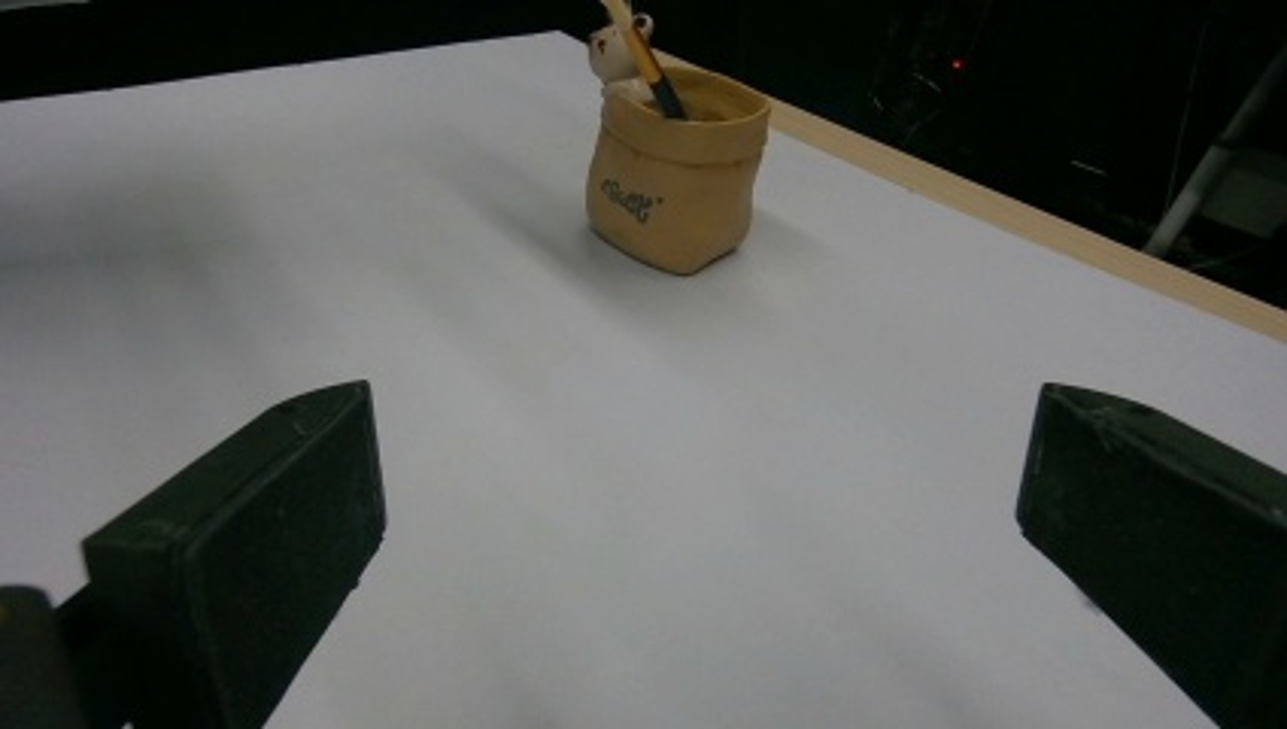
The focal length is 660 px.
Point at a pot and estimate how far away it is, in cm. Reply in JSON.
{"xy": [678, 171], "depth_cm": 29.0}
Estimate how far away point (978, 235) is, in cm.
37.4
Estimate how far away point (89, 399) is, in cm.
23.8
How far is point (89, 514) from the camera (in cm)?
20.1
